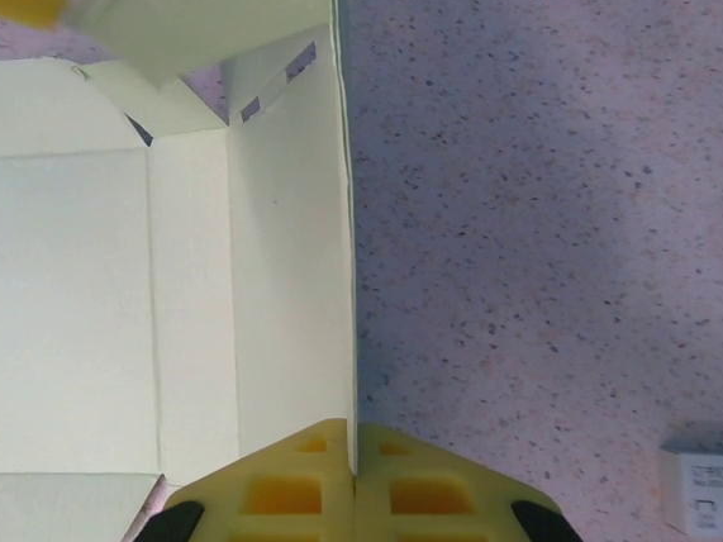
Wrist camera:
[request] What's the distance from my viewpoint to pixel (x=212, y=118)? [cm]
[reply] I'd say 19.5 cm.
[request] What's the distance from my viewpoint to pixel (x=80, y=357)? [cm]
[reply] I'd say 20.1 cm.
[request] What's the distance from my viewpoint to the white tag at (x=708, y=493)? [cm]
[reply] I'd say 19.5 cm.
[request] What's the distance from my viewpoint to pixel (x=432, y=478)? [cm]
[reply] I'd say 7.2 cm.
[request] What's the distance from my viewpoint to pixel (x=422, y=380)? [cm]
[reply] I'd say 21.8 cm.
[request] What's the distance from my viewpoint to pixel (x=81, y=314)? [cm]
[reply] I'd say 20.1 cm.
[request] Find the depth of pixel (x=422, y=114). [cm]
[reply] Close to 23.9 cm.
